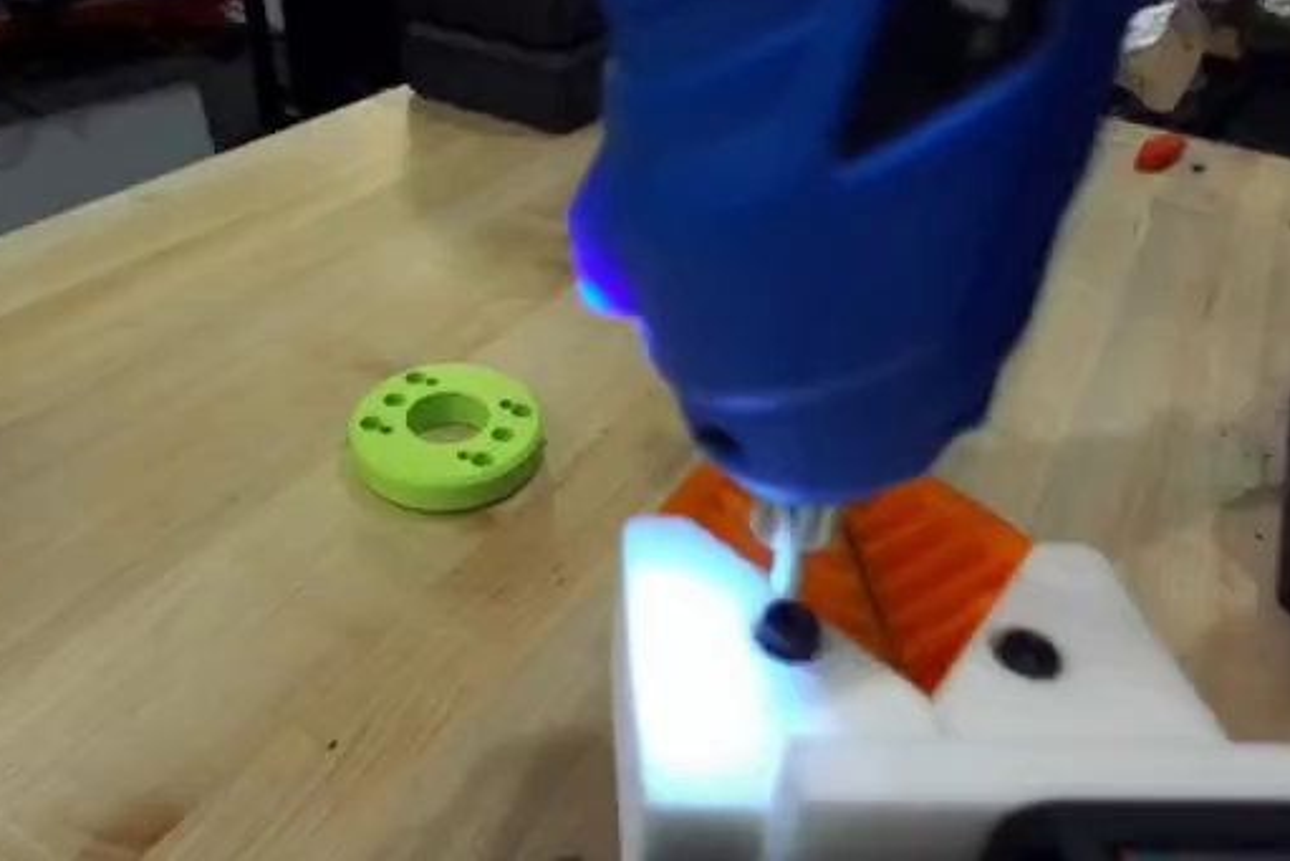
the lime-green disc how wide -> 3.4 inches
